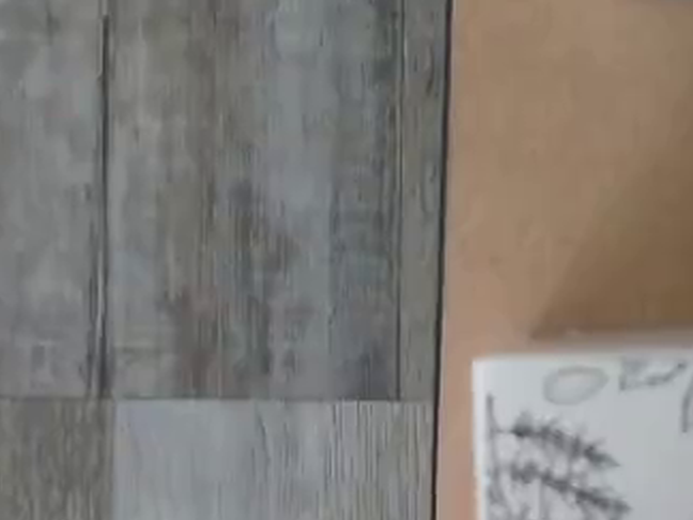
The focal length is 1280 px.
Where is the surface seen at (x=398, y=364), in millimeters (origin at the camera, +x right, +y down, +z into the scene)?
(15, 30, 371)

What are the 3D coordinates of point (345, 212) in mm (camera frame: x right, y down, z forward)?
(0, -14, 376)

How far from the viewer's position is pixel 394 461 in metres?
0.370

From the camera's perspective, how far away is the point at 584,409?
0.111 metres

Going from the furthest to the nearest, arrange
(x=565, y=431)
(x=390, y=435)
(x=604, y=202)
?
(x=390, y=435) > (x=604, y=202) > (x=565, y=431)

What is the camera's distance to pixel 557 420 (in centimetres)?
11.1

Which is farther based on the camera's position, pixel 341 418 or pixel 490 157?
pixel 341 418

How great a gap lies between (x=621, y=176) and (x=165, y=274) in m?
0.148

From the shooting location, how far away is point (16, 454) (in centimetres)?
38.4

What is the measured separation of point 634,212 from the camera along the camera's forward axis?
0.952 feet

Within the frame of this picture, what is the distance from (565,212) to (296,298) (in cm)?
10.8

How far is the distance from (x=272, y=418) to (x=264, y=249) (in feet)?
0.160

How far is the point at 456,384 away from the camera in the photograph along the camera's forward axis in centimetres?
29.4

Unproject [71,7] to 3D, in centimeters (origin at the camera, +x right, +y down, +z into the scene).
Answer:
(-8.0, -7.4, 39.0)

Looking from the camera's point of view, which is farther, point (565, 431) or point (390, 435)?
point (390, 435)

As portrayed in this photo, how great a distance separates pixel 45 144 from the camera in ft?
1.274

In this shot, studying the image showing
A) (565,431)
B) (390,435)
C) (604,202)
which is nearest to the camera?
(565,431)

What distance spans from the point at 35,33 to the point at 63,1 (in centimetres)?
1.2

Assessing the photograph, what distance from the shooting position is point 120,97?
15.21 inches

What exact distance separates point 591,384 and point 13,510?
0.301m

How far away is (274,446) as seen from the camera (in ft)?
1.228

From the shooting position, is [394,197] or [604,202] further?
[394,197]

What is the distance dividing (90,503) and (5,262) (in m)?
0.074
